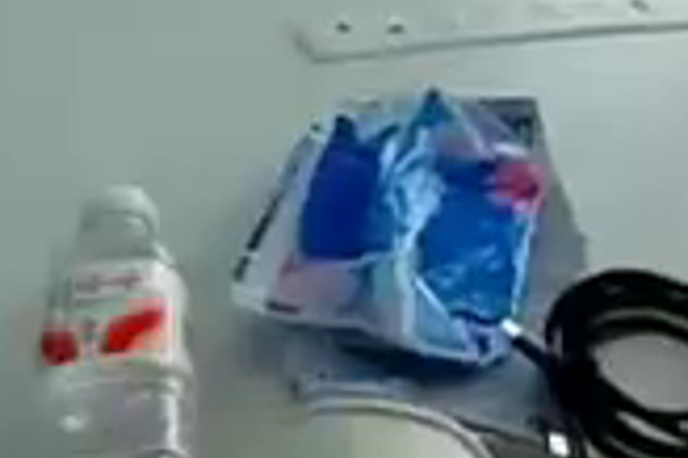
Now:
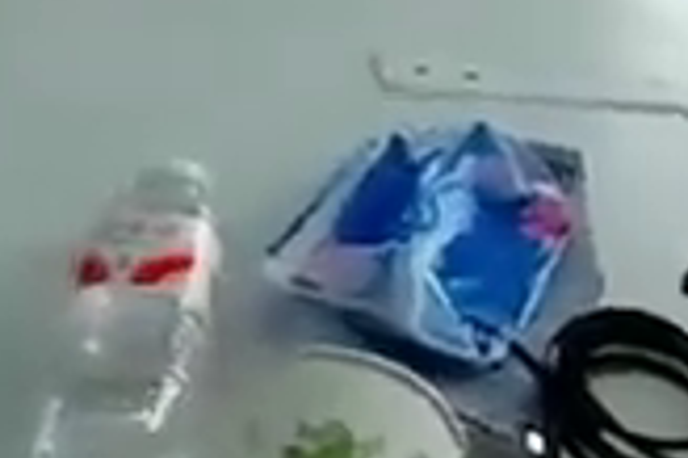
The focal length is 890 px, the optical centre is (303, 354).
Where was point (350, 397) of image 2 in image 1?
[372, 453]
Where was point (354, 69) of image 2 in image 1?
[276, 43]
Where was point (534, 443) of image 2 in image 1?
[557, 443]
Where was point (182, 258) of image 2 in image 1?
[150, 313]
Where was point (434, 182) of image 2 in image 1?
[394, 166]
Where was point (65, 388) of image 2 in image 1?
out of view
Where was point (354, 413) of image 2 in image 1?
out of view
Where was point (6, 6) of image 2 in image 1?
out of view
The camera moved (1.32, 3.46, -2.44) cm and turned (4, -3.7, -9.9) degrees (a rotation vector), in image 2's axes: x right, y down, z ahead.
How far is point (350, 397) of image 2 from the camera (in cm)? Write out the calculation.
Same point in image 1: (372, 453)
Lens distortion: small
Corrected for the turn = (372, 453) rotated by (-4, 3.7, 9.9) degrees = (407, 533)
Parallax in y = 533 - 397 = 136 px
Pixels from centre = 533 - 354 = 179 px
Depth = (focal length × move down - pixels from centre × move ahead) / parallax = (890 × 3.46 - 179 × (-2.44)) / 136 = (3079.4 - (-436.76)) / 136 = 3516.16 / 136 = 25.9 cm
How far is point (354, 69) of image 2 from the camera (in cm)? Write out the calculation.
Same point in image 1: (276, 43)
Lens distortion: too large to triangulate
Depth ≈ 57.5 cm
